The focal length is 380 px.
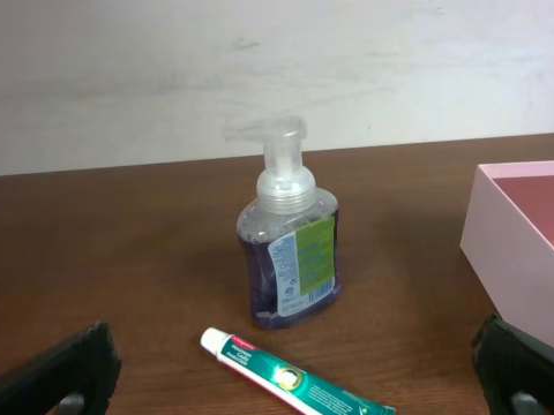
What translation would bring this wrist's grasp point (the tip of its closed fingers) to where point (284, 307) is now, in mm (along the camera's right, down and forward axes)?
(1, 44, 197)

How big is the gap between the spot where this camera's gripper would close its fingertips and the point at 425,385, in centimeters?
20.7

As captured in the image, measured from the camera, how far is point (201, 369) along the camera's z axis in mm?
284

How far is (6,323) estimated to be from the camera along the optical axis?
13.62 inches

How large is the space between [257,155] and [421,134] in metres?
0.273

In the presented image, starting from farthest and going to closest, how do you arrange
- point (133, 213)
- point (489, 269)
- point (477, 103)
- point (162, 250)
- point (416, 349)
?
point (477, 103) > point (133, 213) > point (162, 250) > point (489, 269) > point (416, 349)

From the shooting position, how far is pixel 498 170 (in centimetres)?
32.5

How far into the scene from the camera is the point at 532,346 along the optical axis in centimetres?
7.2

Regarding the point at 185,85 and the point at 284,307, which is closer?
the point at 284,307

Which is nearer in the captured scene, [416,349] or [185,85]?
[416,349]

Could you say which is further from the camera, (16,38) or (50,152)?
(50,152)

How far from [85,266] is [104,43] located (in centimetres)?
32.2

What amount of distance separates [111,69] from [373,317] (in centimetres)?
49.6

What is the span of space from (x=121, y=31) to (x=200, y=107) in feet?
0.469

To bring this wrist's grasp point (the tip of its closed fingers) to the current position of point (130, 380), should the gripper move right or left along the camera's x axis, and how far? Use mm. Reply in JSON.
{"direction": "left", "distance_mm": 112}

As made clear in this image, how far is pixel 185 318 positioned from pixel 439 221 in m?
0.288

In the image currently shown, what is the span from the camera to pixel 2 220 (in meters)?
0.507

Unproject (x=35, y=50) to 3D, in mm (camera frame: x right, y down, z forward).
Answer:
(-336, -220, 540)

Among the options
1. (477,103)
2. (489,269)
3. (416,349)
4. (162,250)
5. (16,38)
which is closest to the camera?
(416,349)

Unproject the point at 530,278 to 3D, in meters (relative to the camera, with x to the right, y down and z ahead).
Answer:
(0.177, 0.050, 0.249)

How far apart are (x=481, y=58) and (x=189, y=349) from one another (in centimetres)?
56.0

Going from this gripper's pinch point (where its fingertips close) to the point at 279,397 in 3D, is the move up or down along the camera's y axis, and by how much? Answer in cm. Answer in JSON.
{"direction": "down", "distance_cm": 9.1}

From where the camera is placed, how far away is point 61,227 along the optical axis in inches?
18.88

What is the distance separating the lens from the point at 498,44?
53.2 cm

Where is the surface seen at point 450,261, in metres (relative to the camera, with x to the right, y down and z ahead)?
(0.171, 0.053, 0.358)

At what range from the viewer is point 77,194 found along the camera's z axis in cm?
55.5

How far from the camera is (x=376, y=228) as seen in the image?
1.363ft
